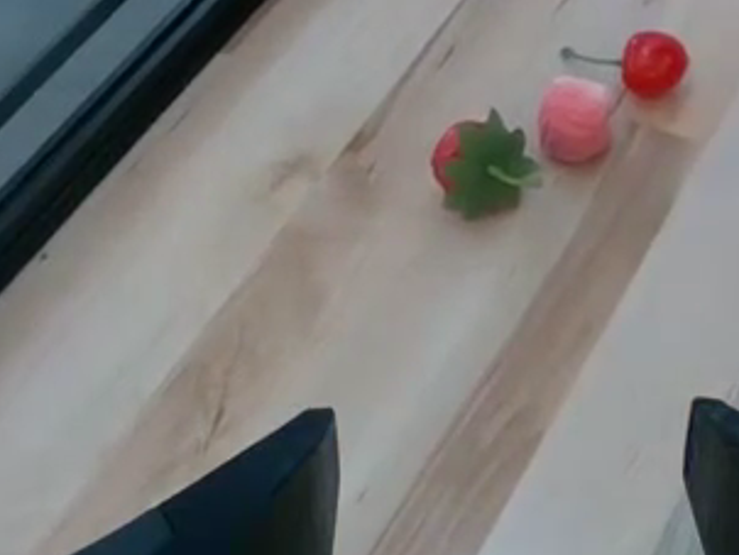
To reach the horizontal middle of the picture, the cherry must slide left.
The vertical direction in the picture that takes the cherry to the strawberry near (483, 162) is down.
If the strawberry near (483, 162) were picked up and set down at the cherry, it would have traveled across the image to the right.
